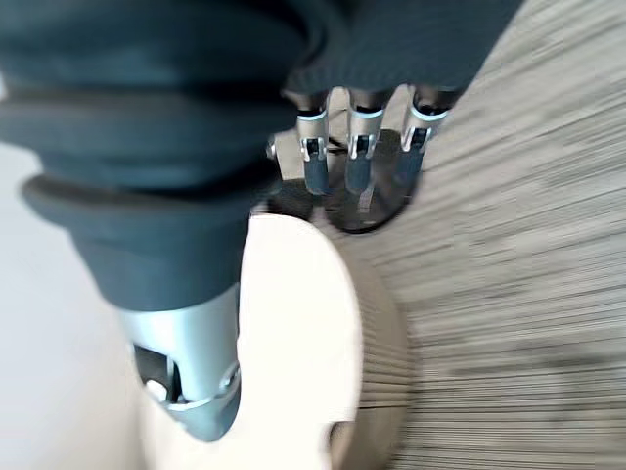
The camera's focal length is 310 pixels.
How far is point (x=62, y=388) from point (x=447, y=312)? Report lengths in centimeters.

86.0 centimeters

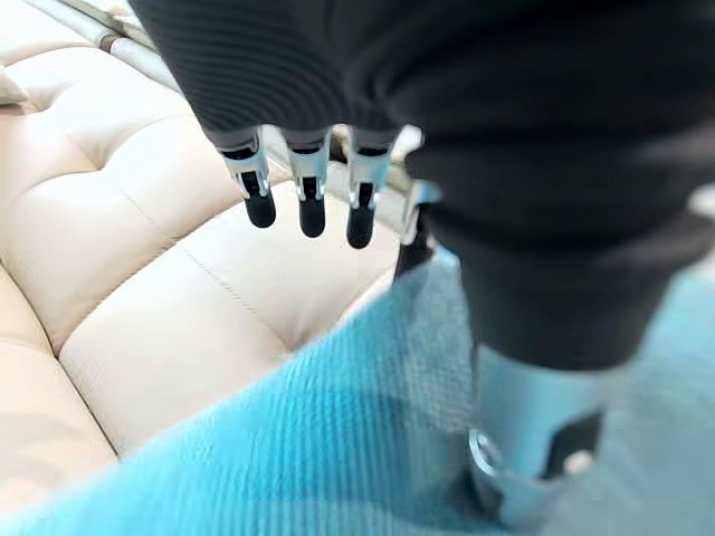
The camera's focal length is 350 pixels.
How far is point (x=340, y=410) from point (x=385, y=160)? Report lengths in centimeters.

11.5 centimeters

